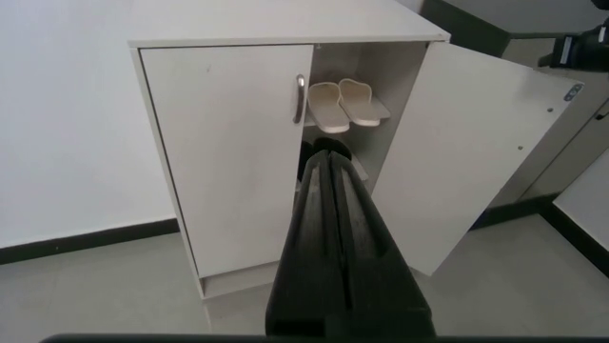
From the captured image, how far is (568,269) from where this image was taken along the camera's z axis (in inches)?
44.08

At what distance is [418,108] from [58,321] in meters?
1.034

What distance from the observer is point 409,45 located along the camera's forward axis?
59.8cm

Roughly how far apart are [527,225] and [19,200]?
168.0 centimetres

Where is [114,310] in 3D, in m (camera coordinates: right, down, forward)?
(-0.513, 0.370, 0.848)

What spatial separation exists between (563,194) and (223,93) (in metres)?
1.428

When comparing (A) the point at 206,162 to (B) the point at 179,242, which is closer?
(A) the point at 206,162

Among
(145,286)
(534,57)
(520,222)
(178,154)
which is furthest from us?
(520,222)

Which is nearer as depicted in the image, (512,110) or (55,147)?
(512,110)

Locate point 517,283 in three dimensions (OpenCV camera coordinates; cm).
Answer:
(74.0, 37.1, 105.3)

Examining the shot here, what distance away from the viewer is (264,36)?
422 mm

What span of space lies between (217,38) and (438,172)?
0.516 meters

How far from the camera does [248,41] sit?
41.7 centimetres

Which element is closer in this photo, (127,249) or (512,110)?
(512,110)

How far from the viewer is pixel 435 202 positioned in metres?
0.721

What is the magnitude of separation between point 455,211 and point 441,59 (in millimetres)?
348

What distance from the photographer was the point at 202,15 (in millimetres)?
449

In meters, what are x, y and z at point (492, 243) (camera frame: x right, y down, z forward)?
(0.710, 0.254, 1.146)

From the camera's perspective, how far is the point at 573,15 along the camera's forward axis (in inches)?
28.83

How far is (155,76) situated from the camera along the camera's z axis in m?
0.406

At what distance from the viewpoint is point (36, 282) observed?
87.2 cm

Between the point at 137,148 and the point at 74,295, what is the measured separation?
0.464 m

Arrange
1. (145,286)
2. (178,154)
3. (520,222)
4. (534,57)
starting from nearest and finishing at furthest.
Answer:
1. (178,154)
2. (534,57)
3. (145,286)
4. (520,222)
